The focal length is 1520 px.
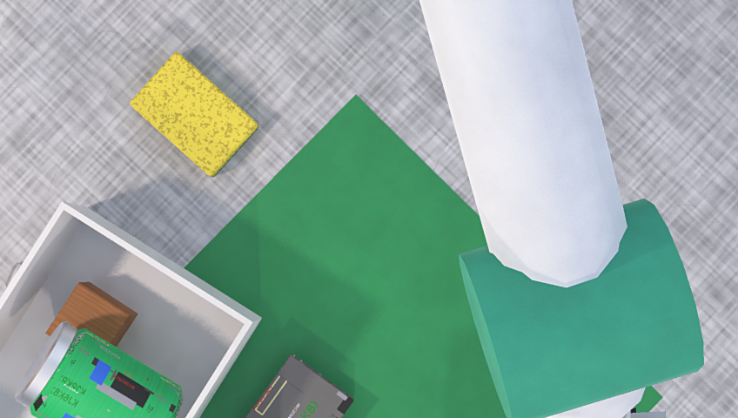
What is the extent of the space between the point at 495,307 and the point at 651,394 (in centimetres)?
64.1

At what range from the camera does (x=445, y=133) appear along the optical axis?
146.9 cm

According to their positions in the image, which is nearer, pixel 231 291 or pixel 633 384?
pixel 633 384

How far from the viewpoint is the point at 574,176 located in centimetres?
84.5

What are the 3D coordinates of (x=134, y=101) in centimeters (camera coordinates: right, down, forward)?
(-22.3, -10.2, 144.2)

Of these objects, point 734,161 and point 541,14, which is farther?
point 734,161

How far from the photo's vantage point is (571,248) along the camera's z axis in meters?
0.855

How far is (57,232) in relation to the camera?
1.374 metres

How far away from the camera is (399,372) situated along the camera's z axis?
1459 mm

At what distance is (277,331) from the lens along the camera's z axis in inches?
57.49

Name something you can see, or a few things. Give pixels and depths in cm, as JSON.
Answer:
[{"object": "cube", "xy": [95, 313], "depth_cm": 140.2}]

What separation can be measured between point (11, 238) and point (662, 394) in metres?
0.644

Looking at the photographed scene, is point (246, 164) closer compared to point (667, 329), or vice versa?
point (667, 329)

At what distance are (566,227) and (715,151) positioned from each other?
0.660 m

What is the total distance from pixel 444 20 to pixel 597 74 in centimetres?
66.7

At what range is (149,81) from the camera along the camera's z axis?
56.87 inches

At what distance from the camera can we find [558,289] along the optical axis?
0.861m

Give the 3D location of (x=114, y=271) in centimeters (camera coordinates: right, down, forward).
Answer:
(-24.5, 6.0, 145.9)
